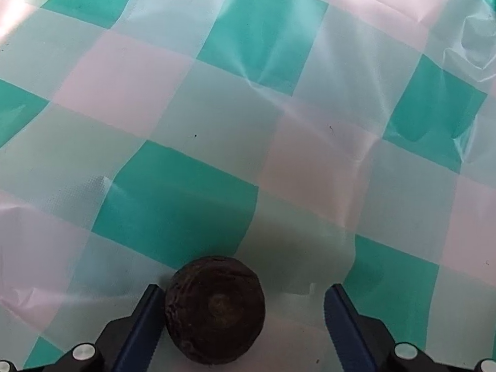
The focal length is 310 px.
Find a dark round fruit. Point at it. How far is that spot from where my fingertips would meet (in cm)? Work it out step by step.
Where the fingertips would meet: at (246, 294), depth ≈ 13.1 cm
Dark round fruit: at (215, 316), depth ≈ 9.8 cm
Ahead = object depth − fingertip depth = 9.8 − 13.1 = -3.3 cm
Right of the fingertips ≈ -1.0 cm
Down from the fingertips ≈ -0.1 cm
Total distance = √(ahead² + right² + down²) = √((-3.3)² + (-1.0)² + (-0.1)²) = 3.4 cm
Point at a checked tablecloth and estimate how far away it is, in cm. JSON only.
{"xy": [197, 109], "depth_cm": 14.8}
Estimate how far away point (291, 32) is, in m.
0.14
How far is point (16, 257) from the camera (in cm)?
9.8
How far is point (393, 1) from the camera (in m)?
0.12
